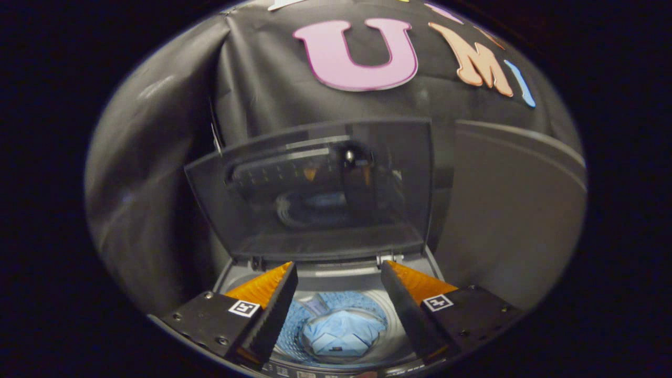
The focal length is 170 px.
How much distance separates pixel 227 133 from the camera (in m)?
0.330

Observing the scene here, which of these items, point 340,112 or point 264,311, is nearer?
point 264,311

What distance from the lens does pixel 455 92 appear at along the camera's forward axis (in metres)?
0.273

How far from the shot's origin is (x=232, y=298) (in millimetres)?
65

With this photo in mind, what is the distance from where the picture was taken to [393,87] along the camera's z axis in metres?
0.292

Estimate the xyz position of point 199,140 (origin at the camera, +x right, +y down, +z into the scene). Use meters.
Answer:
(-0.337, -0.153, 0.289)

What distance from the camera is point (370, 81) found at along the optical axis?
287 mm

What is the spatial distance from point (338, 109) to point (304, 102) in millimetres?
80

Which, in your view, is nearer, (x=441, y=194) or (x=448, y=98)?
(x=448, y=98)

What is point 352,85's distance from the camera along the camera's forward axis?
29.6 centimetres

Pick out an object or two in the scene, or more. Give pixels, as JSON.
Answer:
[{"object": "raised lid", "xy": [315, 194]}, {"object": "light-blue cloth garment", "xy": [343, 331]}, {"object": "smooth grey panel", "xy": [515, 210]}]

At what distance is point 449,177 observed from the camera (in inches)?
15.00

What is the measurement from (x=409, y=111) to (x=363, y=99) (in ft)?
0.355

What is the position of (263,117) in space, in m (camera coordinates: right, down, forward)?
(-0.179, -0.211, 0.339)

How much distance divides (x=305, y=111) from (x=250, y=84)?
6.82 inches

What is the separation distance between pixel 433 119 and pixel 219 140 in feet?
1.733

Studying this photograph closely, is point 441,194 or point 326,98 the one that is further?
point 441,194

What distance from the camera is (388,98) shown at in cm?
30.9
